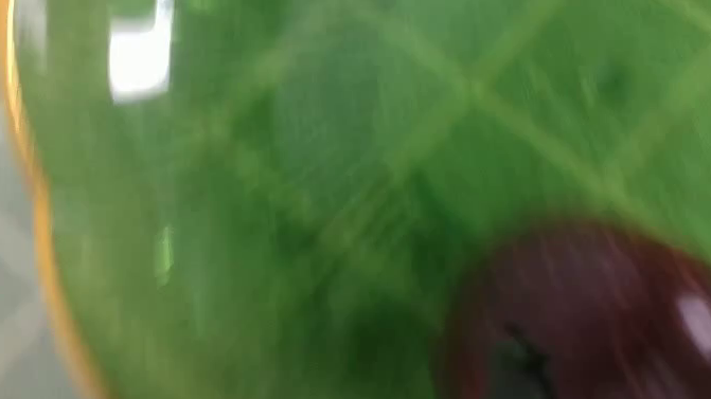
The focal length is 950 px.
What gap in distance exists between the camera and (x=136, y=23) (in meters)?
0.213

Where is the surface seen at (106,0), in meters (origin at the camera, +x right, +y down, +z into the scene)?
(-0.053, -0.043, 0.210)

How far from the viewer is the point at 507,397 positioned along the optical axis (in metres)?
0.096

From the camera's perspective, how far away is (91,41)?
20.9 centimetres

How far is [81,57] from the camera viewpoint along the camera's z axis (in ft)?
0.683

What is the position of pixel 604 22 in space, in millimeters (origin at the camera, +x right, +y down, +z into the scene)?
(56, -40, 212)

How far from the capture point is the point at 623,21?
0.212 meters

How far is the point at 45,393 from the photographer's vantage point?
21.8cm

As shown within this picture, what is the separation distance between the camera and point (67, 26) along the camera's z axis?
0.206m

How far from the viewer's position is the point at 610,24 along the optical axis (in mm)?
212

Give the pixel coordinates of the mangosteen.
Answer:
[619, 350]
